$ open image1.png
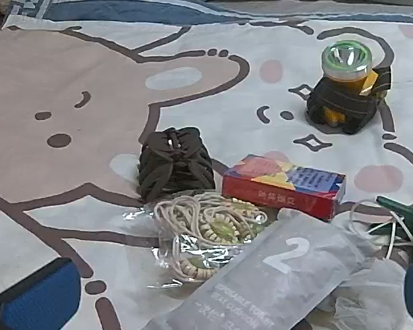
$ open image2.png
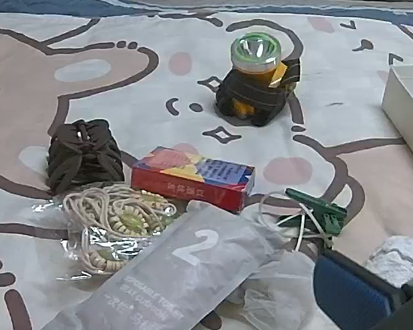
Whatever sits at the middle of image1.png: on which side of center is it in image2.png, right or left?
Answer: left
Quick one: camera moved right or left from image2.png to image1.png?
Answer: left
